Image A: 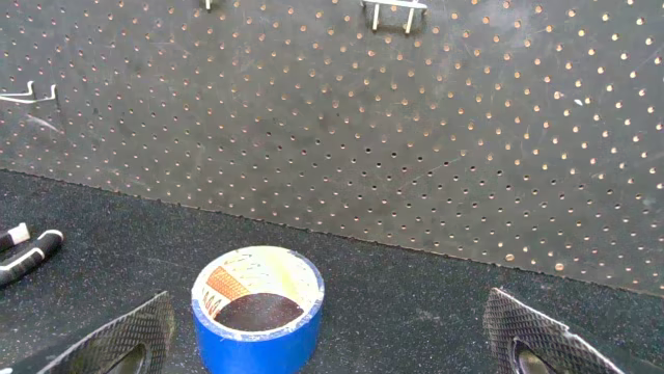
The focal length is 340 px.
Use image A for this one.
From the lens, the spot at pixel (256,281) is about 27.8 centimeters away.
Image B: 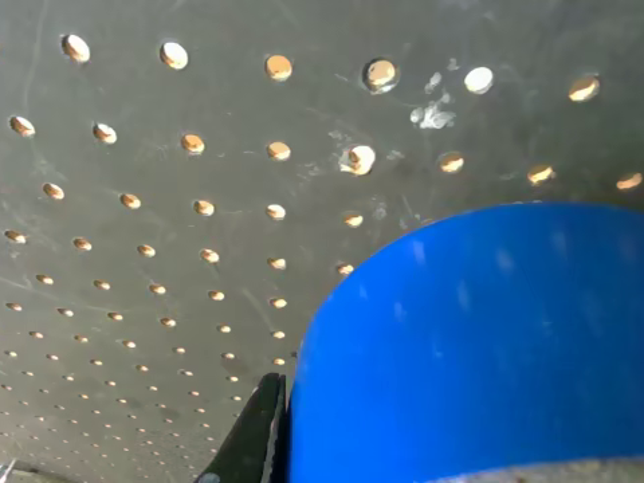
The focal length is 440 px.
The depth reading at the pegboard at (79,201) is 10.5 centimeters.
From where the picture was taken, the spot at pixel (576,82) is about 7.7 centimeters away.
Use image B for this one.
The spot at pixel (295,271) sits 11.9 centimeters from the camera.
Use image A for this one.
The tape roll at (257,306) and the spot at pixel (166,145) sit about 21.1 centimeters from each other.
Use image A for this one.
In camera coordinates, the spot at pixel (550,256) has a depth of 35.0 centimeters.
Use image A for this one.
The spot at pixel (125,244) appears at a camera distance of 33.3 centimeters.
